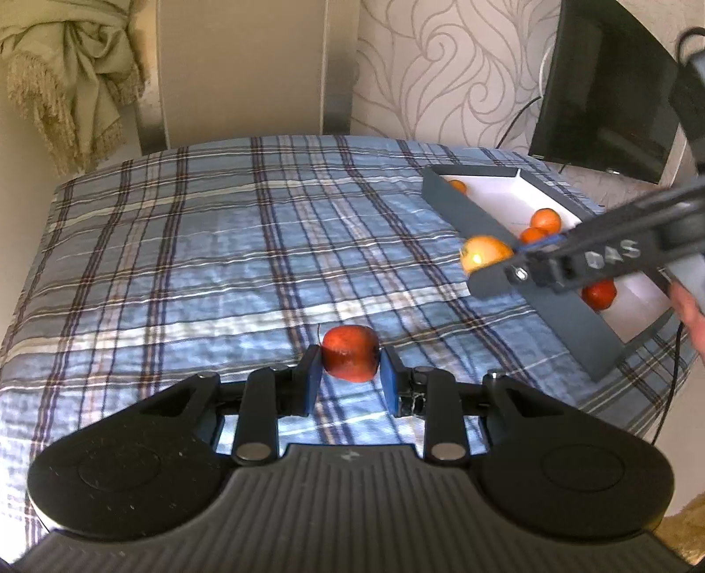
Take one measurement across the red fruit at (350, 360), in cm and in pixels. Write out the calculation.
Actual size ≈ 2.7 cm
Opposite edges: (350, 325), (350, 381)
Size in pixels = 381 − 325 = 56 px
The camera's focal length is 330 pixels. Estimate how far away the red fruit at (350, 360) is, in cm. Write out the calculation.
Depth = focal length × actual size / size in pixels = 330 × 2.7 / 56 = 15.9 cm
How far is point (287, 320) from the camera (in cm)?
23.3
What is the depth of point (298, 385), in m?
0.103
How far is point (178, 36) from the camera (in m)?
0.381
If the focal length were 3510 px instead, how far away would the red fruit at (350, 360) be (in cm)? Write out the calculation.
Depth = focal length × actual size / size in pixels = 3510 × 2.7 / 56 = 169.2 cm
